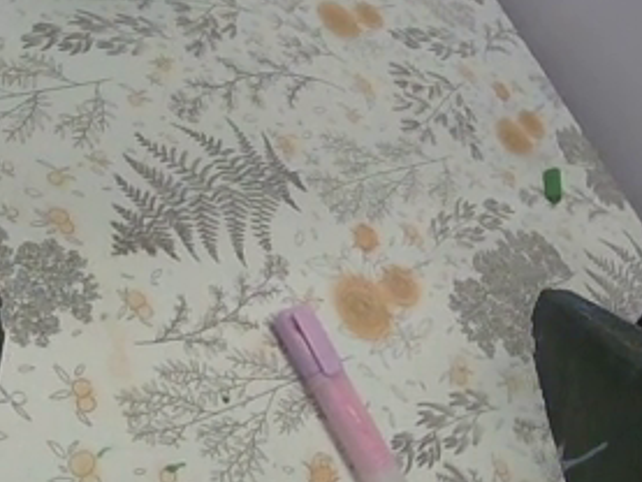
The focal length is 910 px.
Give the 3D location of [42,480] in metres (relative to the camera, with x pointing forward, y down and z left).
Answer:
(0.396, 0.105, 0.122)

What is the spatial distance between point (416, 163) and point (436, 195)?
29 mm

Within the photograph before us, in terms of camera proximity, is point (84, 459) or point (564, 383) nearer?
point (564, 383)

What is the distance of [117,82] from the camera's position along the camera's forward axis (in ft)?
1.787

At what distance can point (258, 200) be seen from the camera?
0.562 meters

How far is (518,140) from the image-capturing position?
0.776 m

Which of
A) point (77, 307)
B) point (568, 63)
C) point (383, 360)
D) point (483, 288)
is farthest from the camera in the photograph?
point (568, 63)

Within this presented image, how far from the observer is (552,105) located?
0.843 meters

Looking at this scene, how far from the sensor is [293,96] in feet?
2.088

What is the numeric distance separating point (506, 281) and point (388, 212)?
0.105 m

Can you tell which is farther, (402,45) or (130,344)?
(402,45)

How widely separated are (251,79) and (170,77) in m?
0.067

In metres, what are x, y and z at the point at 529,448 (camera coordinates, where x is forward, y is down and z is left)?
(0.585, 0.130, -0.131)

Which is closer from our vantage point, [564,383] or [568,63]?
[564,383]

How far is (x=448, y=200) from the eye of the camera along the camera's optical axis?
675mm

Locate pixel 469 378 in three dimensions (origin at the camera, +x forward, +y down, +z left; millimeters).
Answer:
(587, 87, -94)

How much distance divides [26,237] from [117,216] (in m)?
0.056

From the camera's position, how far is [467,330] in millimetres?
611

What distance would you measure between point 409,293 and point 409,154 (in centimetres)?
12.8

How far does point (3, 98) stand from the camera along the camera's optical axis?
1.607 feet

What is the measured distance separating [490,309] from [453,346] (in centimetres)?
5.5

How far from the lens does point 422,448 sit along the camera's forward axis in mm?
533

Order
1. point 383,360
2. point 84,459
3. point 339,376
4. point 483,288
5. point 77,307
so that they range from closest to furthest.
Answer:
point 84,459
point 77,307
point 339,376
point 383,360
point 483,288
